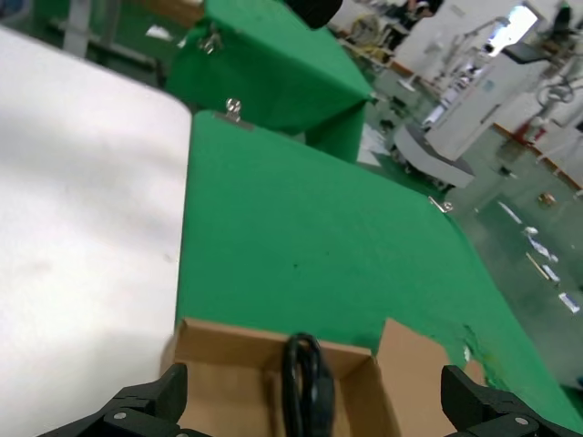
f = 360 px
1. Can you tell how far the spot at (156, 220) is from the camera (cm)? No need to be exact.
Approx. 37 cm.
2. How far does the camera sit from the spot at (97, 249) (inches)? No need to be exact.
Approx. 12 in.
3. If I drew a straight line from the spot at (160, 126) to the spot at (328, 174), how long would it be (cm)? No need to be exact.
Approx. 29 cm.
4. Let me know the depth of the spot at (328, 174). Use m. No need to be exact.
Approx. 0.64 m.
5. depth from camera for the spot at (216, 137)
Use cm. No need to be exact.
Approx. 54 cm.
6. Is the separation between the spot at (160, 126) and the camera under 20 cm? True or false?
False.
